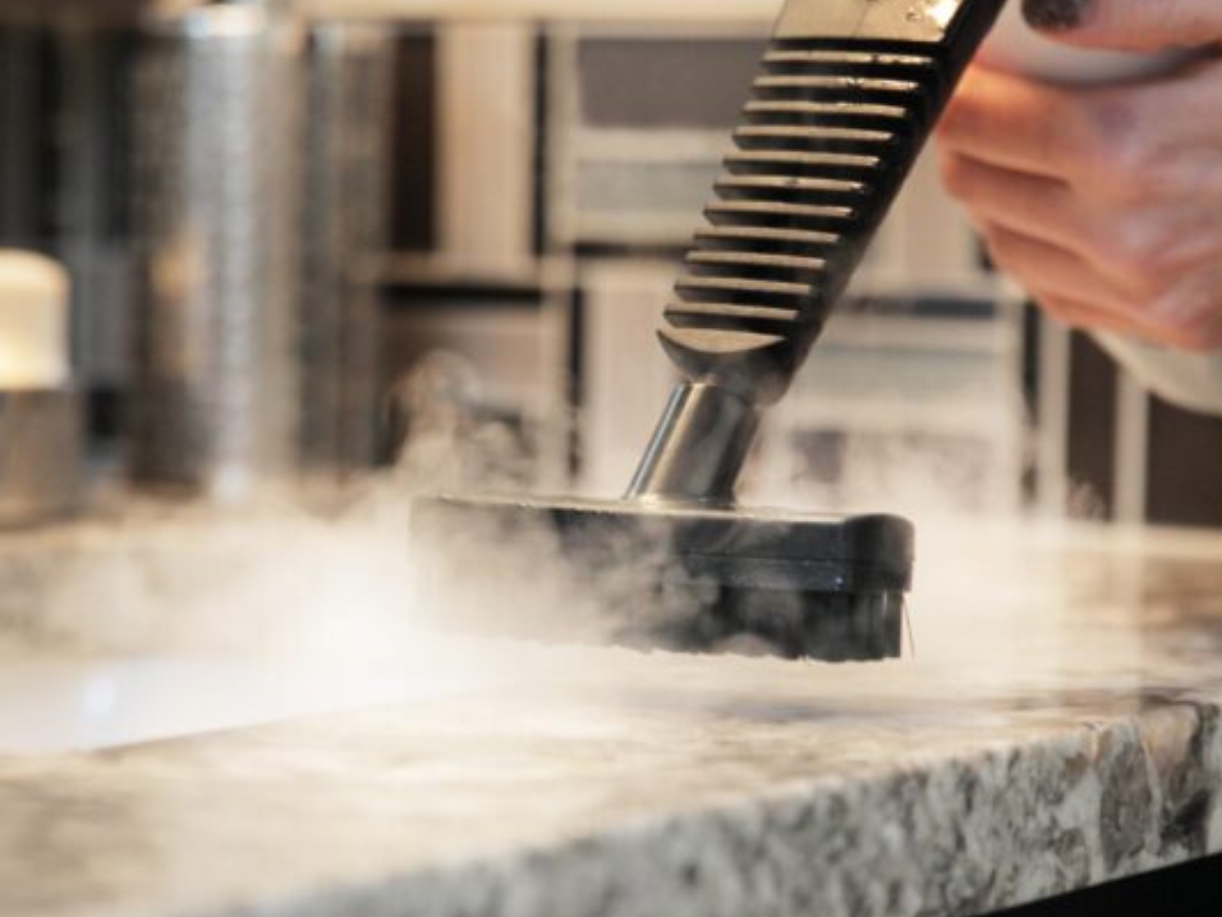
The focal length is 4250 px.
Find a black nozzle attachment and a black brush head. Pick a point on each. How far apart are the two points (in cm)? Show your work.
Black nozzle attachment: at (816, 166), depth ≈ 98.2 cm
Black brush head: at (671, 575), depth ≈ 93.6 cm
Offset in the image plane ≈ 9.7 cm
Depth offset = 98.2 - 93.6 = 4.6 cm
Total distance = √(offset in the image plane² + depth offset²) = √(9.7² + 4.6²) = 10.7 cm
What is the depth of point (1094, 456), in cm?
146.4
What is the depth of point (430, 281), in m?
1.58
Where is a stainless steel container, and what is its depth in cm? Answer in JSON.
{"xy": [253, 226], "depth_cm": 148.8}
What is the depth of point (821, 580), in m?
0.93
